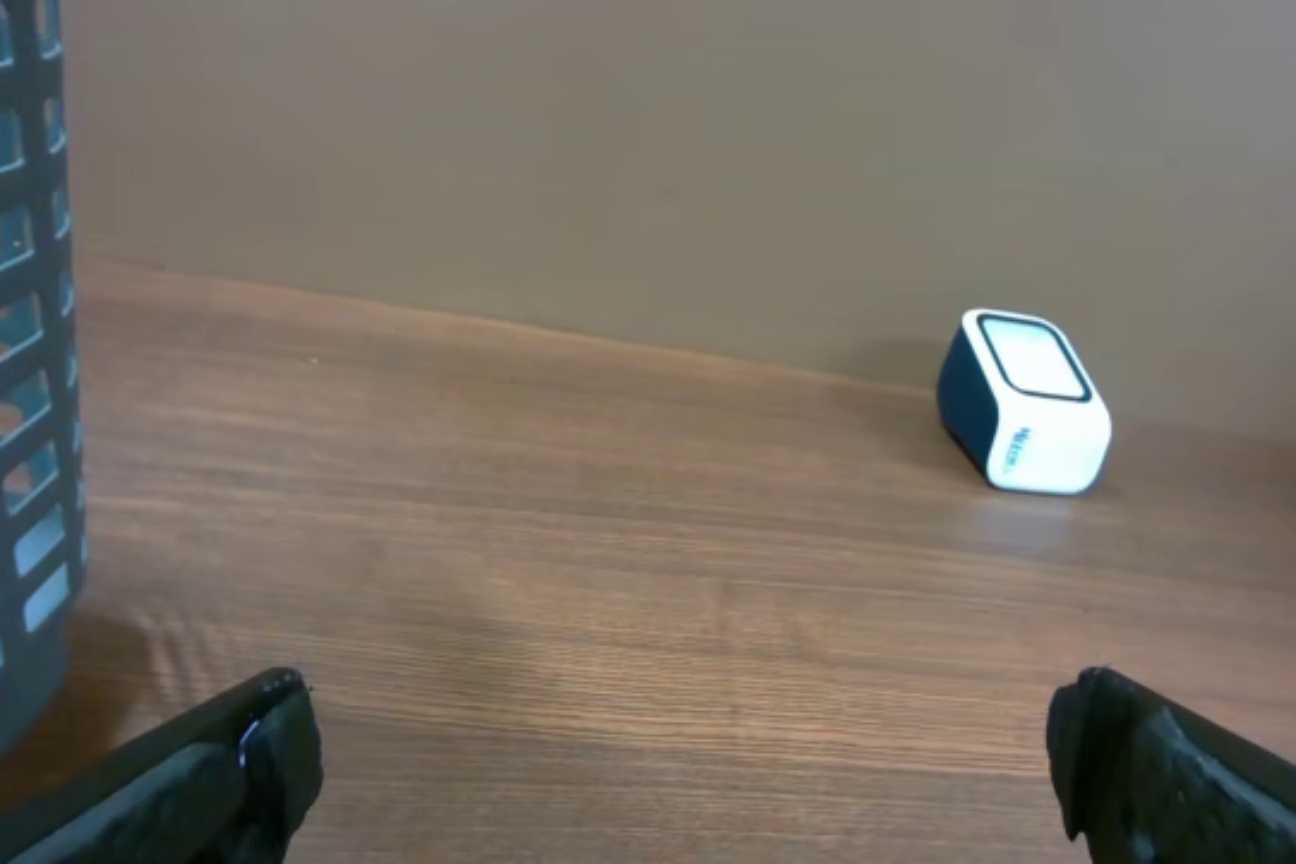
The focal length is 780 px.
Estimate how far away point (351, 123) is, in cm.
53.8
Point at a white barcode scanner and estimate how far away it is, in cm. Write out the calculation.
Location: (1021, 406)
Edges: (937, 389), (1110, 418)
Size in pixels = √((1110 - 937)² + (418 - 389)²) = 175 px
Real size ≈ 11.9 cm
Depth = focal length × real size / size in pixels = 780 × 11.9 / 175 = 53.0 cm
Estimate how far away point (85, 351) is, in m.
0.46
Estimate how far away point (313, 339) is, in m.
0.53
